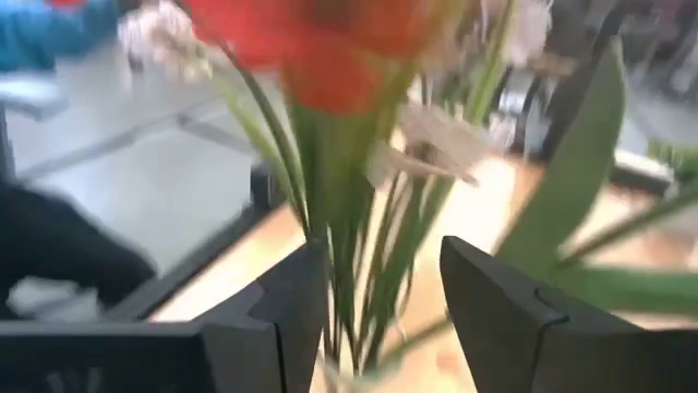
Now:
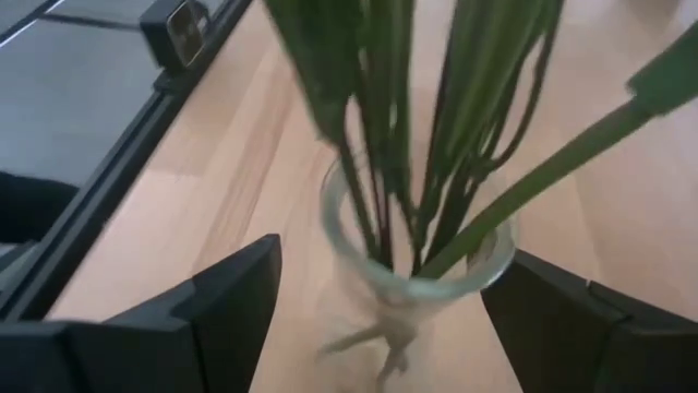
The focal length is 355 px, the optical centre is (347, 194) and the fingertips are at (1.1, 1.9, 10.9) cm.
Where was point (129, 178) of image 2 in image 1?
[210, 259]
